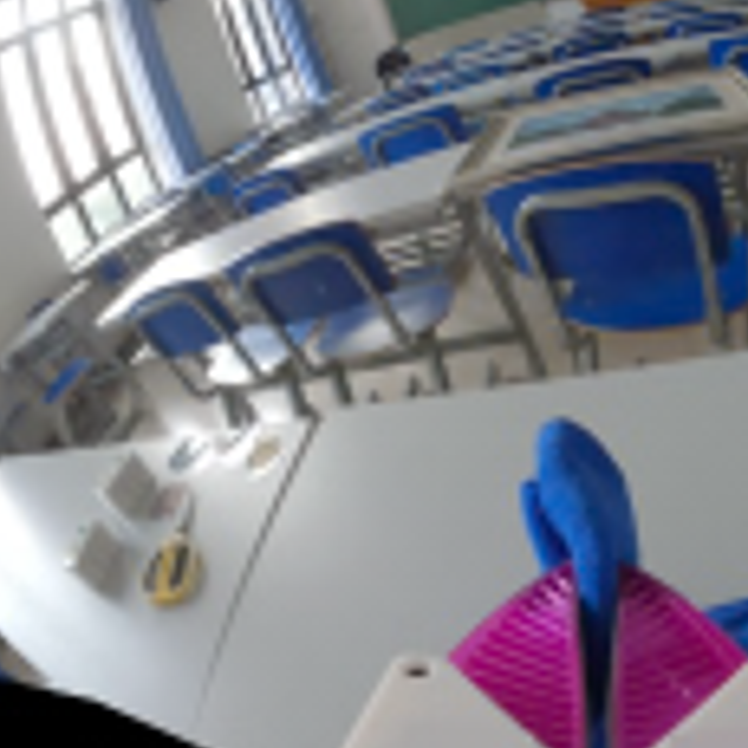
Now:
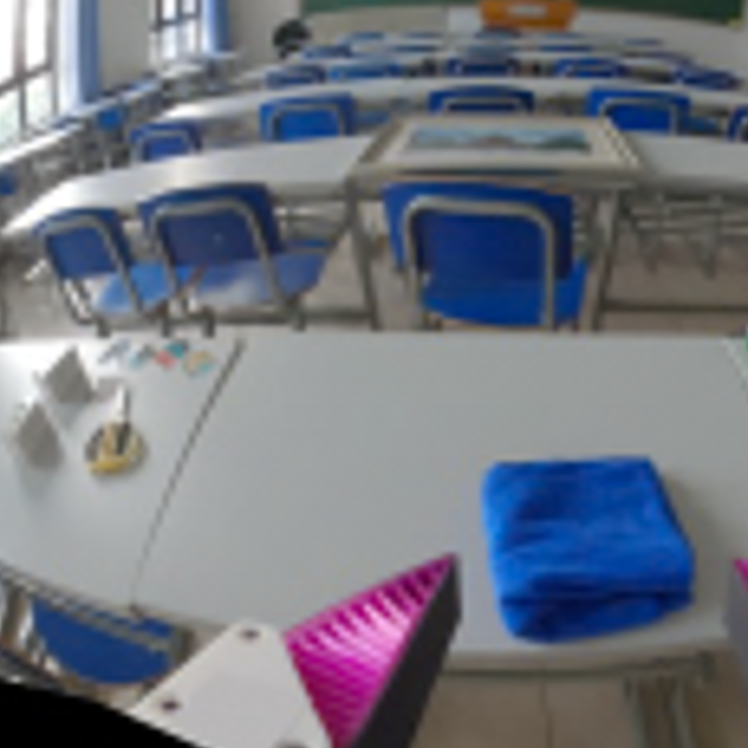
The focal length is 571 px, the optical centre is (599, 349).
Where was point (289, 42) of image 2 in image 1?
[391, 70]
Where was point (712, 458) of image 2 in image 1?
out of view
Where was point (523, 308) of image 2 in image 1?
[683, 303]
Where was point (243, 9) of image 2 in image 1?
[337, 50]
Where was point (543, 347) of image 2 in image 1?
[699, 379]
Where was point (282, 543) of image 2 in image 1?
[348, 716]
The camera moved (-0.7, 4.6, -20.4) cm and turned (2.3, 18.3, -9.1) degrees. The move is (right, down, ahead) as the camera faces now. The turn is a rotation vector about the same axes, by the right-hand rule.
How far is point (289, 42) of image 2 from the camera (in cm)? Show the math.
In image 1: (391, 70)
Lens distortion: too large to triangulate
Depth by eye ≈ 506.3 cm
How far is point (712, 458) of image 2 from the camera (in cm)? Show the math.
In image 1: out of view, so can't triangulate
Depth by eye ≈ 54.0 cm
